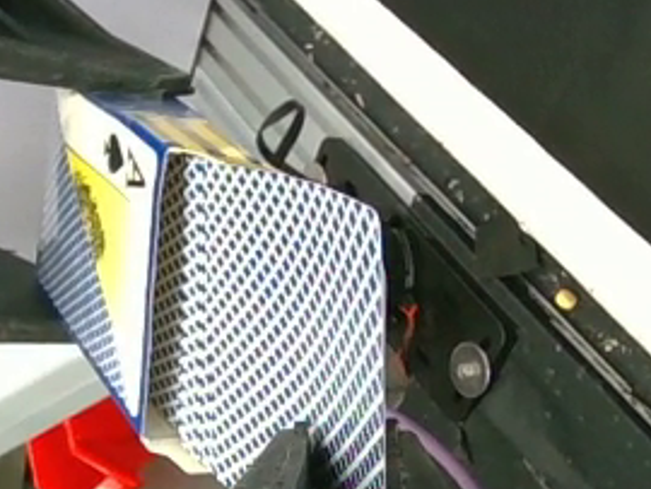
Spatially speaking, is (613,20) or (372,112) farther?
(372,112)

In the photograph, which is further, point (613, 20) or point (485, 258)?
point (485, 258)

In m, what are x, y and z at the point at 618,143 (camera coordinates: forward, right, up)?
(0.429, 0.134, 0.046)

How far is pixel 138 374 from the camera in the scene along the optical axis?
7.95 inches

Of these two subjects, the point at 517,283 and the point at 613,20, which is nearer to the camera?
the point at 613,20

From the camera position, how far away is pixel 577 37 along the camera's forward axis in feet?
1.48

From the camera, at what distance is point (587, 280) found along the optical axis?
446mm

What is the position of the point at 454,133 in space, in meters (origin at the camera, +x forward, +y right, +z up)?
(0.523, 0.071, 0.060)

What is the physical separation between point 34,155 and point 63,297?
0.53 metres

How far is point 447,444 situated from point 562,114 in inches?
7.59

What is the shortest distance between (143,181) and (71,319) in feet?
0.21

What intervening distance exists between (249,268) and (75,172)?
0.09 metres

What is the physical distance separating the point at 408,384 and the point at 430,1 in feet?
0.71

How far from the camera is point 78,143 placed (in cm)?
23.4

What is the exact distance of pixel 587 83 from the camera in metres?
0.44

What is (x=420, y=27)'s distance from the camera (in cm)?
54.5

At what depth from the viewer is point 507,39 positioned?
48.8 centimetres

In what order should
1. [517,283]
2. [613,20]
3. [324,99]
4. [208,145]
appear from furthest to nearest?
[324,99] → [517,283] → [613,20] → [208,145]

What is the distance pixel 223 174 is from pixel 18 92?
58.1cm

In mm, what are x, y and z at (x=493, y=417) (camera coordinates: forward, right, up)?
(496, 89, -93)

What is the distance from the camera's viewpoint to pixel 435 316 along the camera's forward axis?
0.53 meters

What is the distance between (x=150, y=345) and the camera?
0.20 m

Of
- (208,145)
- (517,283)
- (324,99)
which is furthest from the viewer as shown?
(324,99)
